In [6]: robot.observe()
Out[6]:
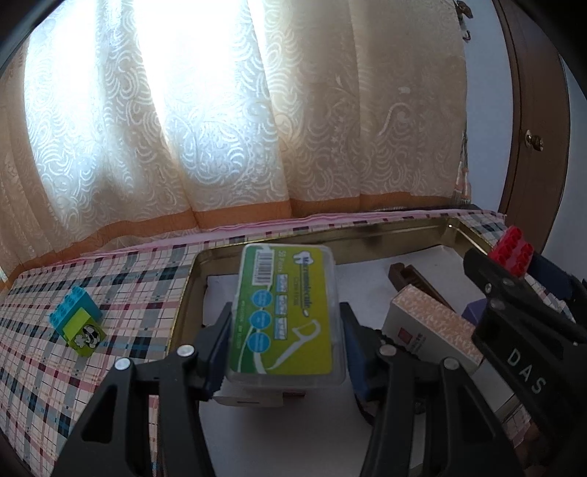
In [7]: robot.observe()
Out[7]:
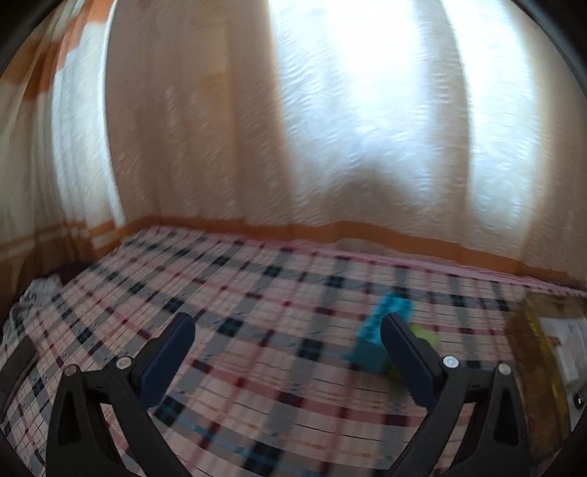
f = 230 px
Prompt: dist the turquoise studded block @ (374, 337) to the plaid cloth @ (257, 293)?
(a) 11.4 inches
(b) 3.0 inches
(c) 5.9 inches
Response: (c)

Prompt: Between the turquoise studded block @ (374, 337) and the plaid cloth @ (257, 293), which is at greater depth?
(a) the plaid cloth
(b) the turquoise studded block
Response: (a)

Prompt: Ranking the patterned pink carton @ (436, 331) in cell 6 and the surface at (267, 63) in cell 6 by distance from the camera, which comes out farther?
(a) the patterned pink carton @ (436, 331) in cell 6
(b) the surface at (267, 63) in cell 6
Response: (b)

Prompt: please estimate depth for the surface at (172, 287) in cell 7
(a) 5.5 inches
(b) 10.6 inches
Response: (b)

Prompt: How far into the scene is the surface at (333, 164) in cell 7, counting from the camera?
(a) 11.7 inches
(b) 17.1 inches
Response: (a)

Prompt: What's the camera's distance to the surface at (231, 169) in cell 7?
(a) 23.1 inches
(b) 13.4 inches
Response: (b)

